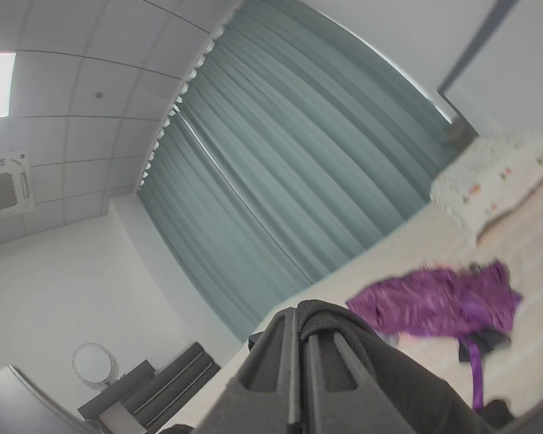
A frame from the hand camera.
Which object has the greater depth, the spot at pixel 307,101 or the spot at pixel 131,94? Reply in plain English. The spot at pixel 131,94 is deeper.
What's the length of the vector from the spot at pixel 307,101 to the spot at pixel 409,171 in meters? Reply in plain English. The distance is about 0.96 meters.
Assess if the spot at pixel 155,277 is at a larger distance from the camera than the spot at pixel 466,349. yes
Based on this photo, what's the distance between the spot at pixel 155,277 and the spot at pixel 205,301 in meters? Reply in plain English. I get 0.76 meters.
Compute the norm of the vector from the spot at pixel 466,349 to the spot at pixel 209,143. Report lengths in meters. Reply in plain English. It comes to 2.33 meters.
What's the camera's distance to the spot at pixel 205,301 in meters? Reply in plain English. Estimated at 2.82 meters.
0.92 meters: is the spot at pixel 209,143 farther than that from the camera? yes
